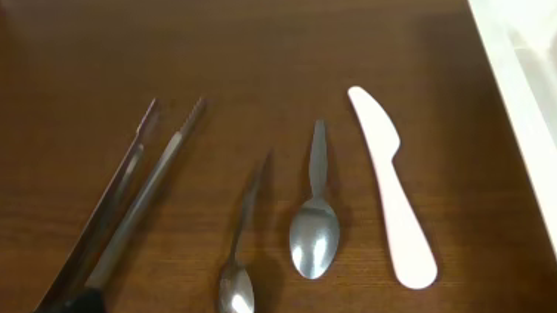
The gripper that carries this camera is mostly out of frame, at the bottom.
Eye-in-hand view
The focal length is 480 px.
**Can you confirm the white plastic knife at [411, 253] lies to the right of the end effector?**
Yes.

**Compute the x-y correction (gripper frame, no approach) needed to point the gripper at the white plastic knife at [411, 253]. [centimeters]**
Right 4.1 cm / down 9.9 cm.

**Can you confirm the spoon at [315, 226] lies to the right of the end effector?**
No.

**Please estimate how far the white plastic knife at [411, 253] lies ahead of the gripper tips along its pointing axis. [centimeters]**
Roughly 14.0 cm.

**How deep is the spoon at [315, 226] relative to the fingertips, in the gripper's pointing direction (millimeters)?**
Roughly 152 mm.

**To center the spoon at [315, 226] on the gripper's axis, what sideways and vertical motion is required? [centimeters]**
Left 1.3 cm / down 9.0 cm.

